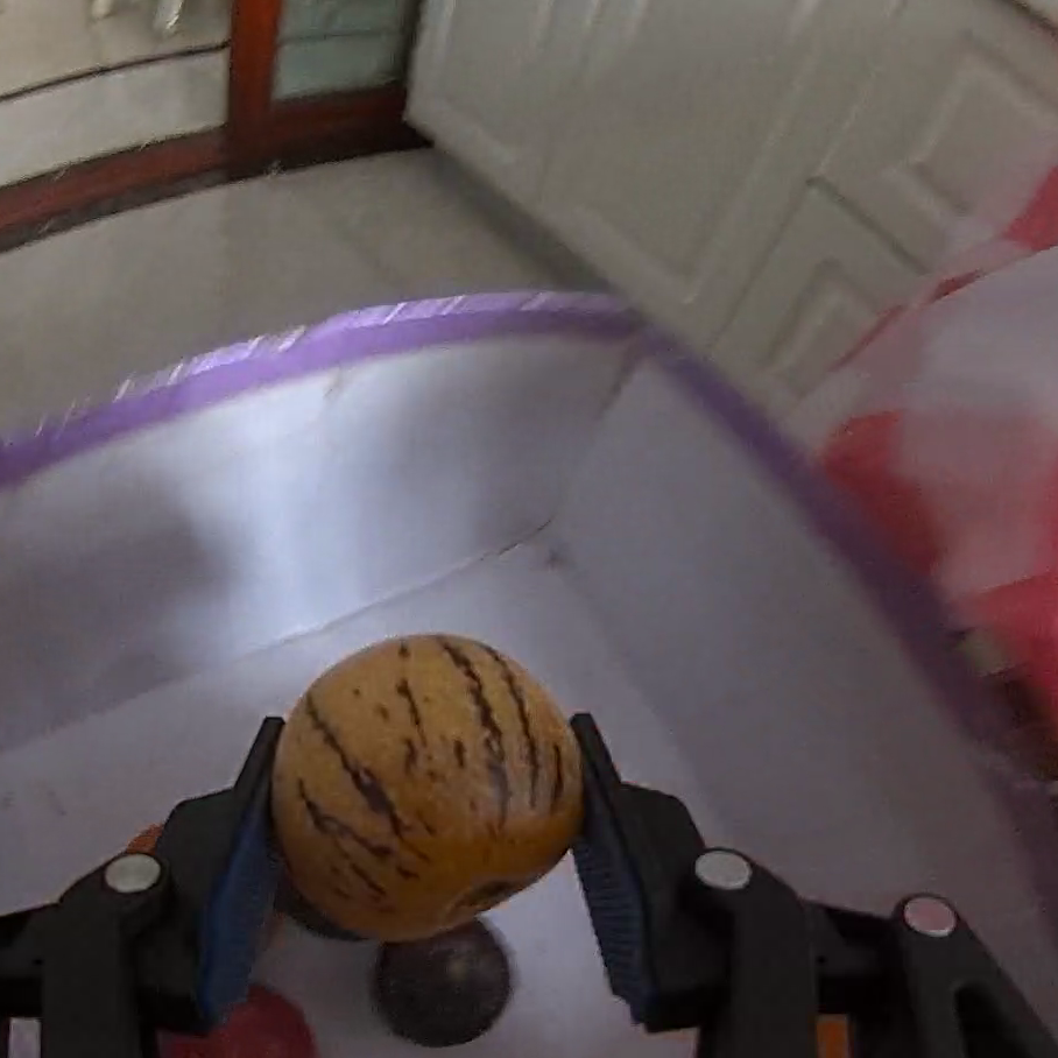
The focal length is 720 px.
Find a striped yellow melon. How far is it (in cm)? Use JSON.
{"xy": [424, 768], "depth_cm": 8.4}
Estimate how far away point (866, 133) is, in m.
0.56
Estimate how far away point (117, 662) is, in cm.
19.4
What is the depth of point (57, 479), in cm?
13.5
